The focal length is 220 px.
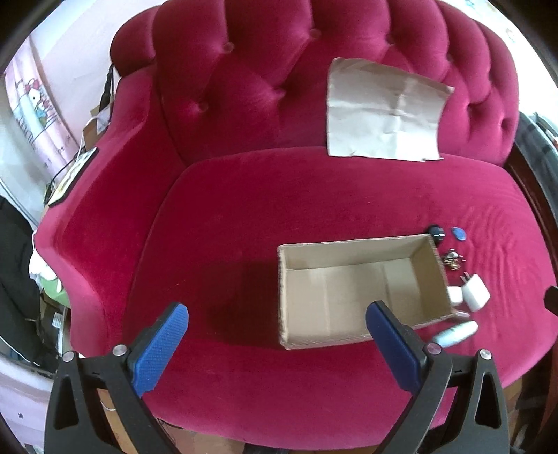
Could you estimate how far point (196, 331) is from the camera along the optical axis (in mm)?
264

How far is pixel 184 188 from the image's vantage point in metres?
0.42

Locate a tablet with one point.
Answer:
(72,176)

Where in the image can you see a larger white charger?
[475, 292]

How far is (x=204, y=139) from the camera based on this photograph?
17.08 inches

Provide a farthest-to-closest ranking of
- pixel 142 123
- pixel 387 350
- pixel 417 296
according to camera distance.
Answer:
1. pixel 142 123
2. pixel 417 296
3. pixel 387 350

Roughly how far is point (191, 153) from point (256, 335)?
0.42 m

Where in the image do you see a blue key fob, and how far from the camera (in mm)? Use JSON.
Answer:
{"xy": [459, 233], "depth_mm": 278}

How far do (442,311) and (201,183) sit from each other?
18.70 inches

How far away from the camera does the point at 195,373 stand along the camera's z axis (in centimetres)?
23.2

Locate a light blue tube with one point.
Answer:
(457, 334)

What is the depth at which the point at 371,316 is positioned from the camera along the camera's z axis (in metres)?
0.10

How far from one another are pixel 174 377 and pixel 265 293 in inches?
7.42

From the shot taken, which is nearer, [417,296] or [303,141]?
[417,296]

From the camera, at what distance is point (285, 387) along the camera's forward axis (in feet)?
0.72

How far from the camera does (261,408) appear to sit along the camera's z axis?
205 mm

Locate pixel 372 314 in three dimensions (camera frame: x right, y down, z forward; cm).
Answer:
(5.0, 4.3, 10.0)

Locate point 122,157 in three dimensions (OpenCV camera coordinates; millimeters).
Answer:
(-291, -143, 306)

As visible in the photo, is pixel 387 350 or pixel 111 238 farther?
pixel 111 238

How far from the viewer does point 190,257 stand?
1.081 ft

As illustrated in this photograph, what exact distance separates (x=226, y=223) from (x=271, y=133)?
222 millimetres
